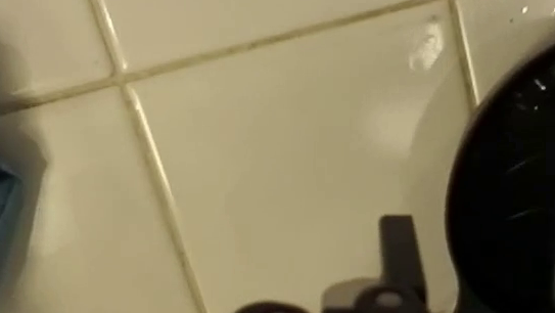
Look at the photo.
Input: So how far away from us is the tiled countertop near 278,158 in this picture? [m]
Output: around 0.266 m
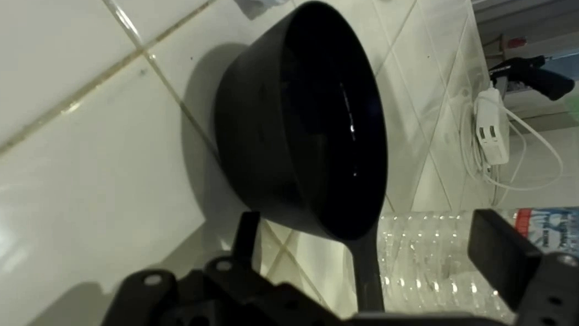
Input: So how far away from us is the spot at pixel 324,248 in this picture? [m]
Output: around 0.238 m
